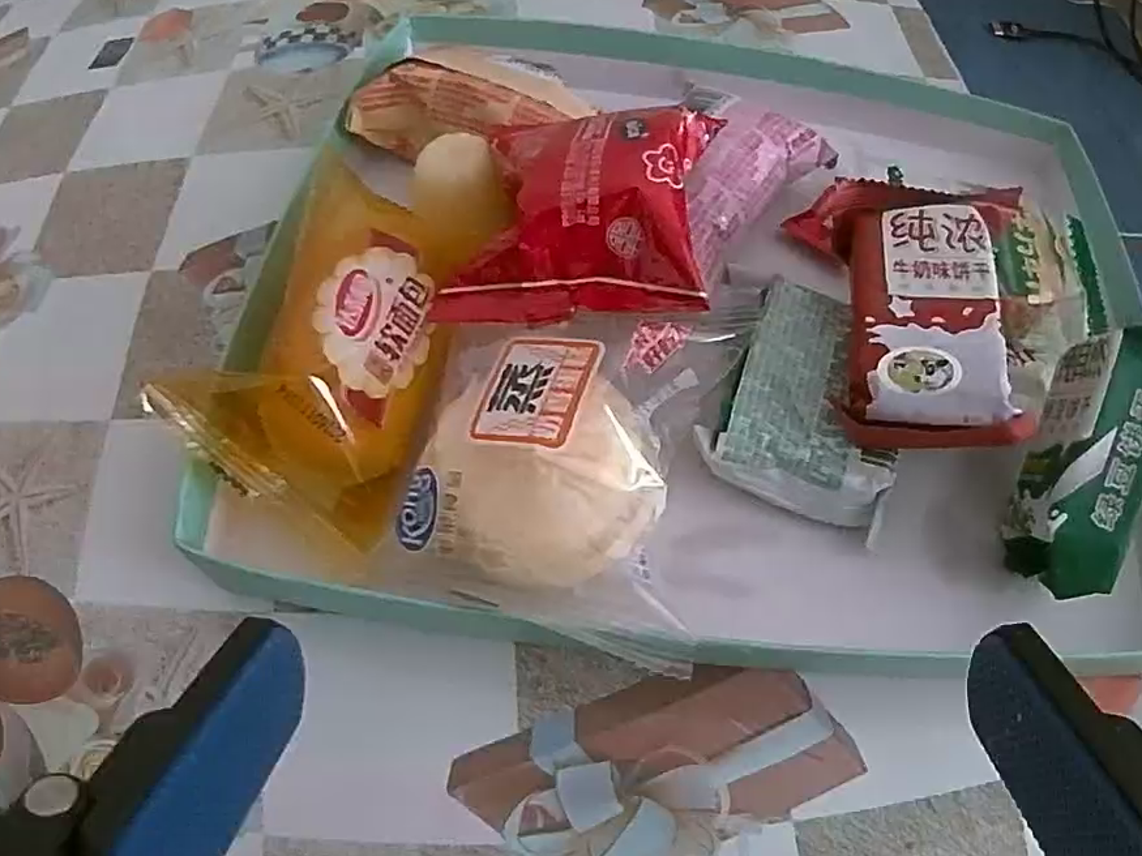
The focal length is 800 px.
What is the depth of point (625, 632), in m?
0.17
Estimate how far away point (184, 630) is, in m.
0.19
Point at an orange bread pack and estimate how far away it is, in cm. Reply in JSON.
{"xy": [353, 345], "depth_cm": 18.5}
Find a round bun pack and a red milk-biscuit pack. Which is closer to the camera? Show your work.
Round bun pack: pixel (537, 475), depth ≈ 17.1 cm
Red milk-biscuit pack: pixel (929, 320), depth ≈ 19.4 cm
Depths: 17.1 < 19.4
Answer: round bun pack
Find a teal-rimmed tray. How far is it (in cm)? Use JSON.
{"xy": [1133, 659], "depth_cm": 18.3}
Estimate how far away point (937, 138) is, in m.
0.32
